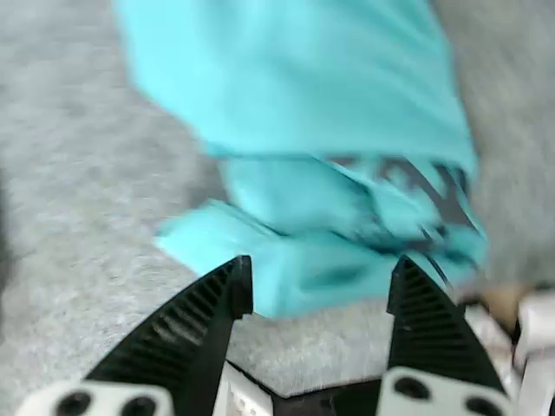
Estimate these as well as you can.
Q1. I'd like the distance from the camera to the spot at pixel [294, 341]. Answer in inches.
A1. 10.7

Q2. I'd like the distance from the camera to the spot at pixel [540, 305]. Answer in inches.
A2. 10.0

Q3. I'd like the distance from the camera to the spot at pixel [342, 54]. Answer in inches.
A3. 8.3

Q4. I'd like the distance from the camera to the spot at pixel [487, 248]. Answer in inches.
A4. 9.9

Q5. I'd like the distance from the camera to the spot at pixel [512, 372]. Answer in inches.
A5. 10.7

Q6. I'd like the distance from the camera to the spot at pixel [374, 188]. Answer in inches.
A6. 9.2

